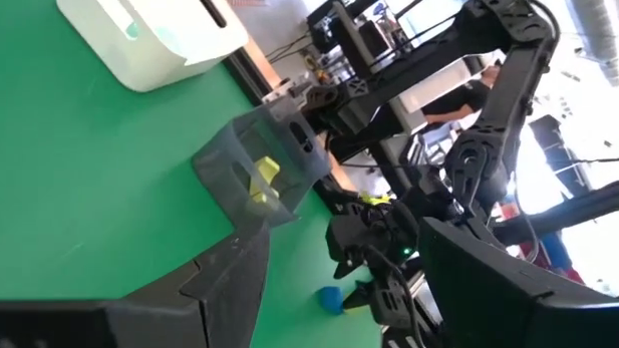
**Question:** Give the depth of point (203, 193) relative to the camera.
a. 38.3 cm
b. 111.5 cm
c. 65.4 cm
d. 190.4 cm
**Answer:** a. 38.3 cm

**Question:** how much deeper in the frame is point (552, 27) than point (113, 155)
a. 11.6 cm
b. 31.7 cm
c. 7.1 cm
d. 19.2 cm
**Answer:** c. 7.1 cm

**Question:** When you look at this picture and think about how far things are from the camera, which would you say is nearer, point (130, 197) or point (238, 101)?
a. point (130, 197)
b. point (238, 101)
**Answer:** a. point (130, 197)

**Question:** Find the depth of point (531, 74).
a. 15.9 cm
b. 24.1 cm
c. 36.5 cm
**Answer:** c. 36.5 cm

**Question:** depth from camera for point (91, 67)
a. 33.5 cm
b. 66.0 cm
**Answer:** a. 33.5 cm

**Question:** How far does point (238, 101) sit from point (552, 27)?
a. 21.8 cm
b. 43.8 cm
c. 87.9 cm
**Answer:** b. 43.8 cm

